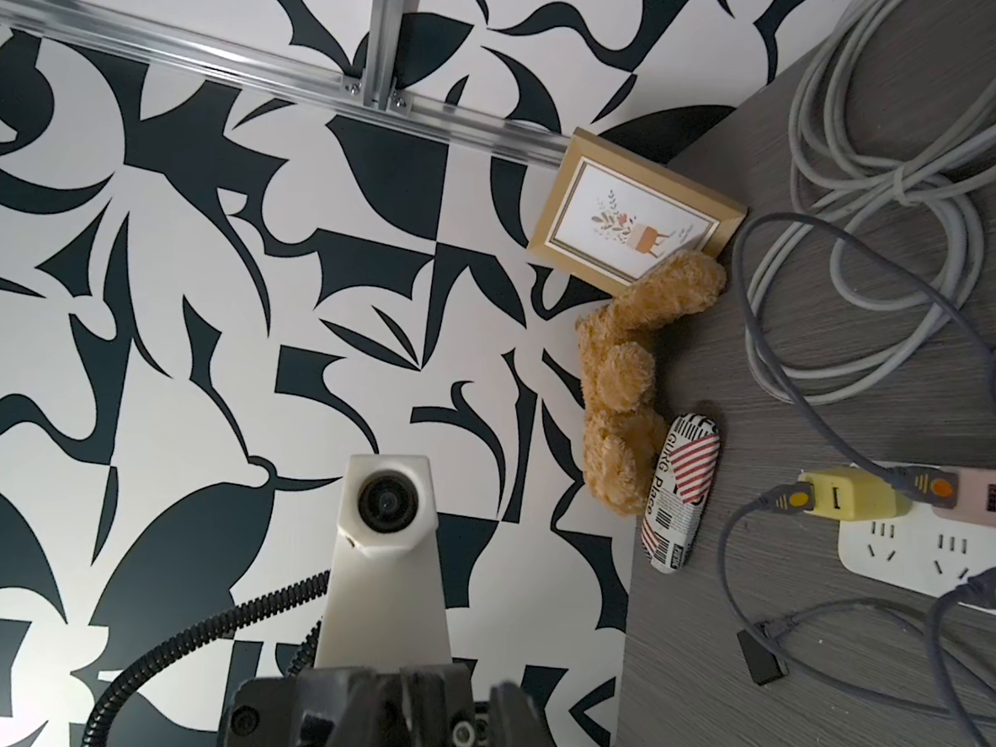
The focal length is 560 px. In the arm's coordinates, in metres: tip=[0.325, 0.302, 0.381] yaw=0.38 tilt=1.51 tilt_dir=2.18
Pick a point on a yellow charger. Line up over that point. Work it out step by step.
Yellow charger: at (849, 493)
Spot straight below the gripper: right of the picture
Gap right in the picture ≈ -0.106 m
Gap up in the picture ≈ 0.184 m
Picture right, in the arm's axes = (cos(yaw), sin(yaw)) = (cos(0.38), sin(0.38)) = (0.929, 0.371)
Picture up, in the arm's axes = (-sin(yaw), cos(yaw)) = (-0.371, 0.929)
Move = gap right * picture right + gap up * picture up = -0.106 * (0.929, 0.371) + 0.184 * (-0.371, 0.929) = (-0.167, 0.132) m
Target = tip + move = (0.325, 0.302) + (-0.167, 0.132) = (0.158, 0.434) m
Length of the move = sqrt((-0.167)^2 + 0.132^2) = 0.213 m
Already lined up (within 0.02 m)? 0.213 >= 0.02, so no
